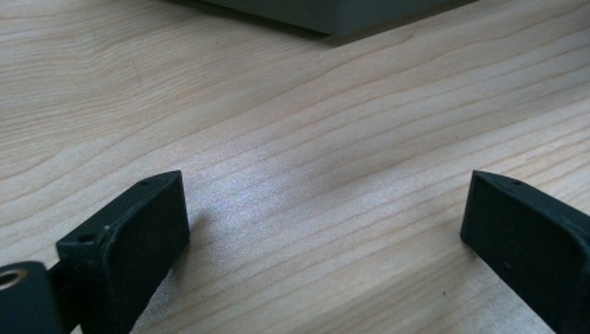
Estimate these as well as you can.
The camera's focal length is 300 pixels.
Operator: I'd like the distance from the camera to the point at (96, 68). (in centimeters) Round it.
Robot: 17 cm
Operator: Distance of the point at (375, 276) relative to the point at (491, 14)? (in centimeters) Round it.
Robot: 18 cm
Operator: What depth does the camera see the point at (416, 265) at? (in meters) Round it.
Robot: 0.12 m
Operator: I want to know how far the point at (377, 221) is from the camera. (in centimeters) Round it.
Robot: 13 cm
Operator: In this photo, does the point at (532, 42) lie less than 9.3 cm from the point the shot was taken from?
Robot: no
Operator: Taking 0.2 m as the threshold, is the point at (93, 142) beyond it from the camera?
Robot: no
